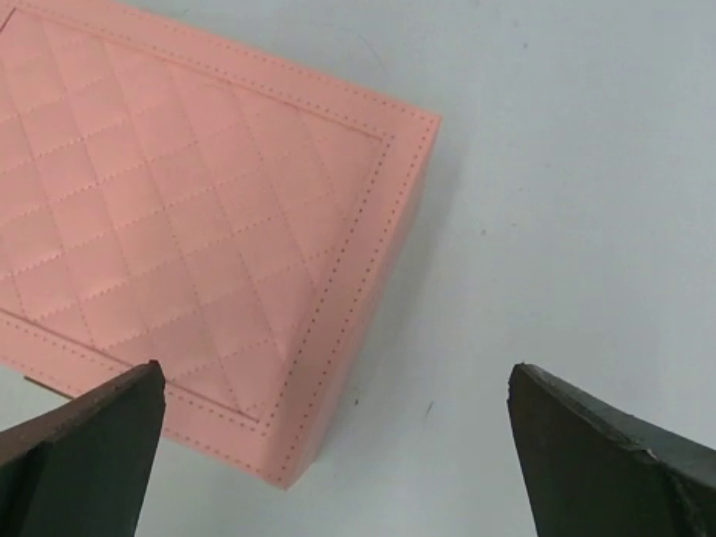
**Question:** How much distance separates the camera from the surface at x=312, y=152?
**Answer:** 26.0 cm

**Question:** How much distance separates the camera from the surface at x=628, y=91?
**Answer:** 37.3 cm

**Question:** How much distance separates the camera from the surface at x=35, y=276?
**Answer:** 25.1 cm

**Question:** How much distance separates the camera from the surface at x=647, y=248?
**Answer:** 35.1 cm

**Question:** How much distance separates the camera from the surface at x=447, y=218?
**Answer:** 36.1 cm

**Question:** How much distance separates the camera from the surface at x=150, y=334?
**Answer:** 24.4 cm

